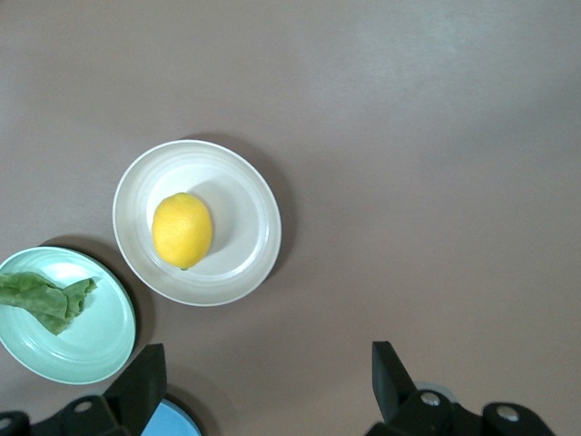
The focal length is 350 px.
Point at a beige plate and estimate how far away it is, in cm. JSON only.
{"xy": [248, 227], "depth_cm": 41.0}
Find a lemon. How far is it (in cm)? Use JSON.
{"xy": [182, 229], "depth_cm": 36.0}
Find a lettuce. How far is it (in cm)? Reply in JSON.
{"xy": [41, 298], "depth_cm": 44.6}
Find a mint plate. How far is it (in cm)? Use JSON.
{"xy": [94, 344], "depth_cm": 47.4}
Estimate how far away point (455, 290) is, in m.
0.415
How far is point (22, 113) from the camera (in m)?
0.410
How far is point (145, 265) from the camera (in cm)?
42.6
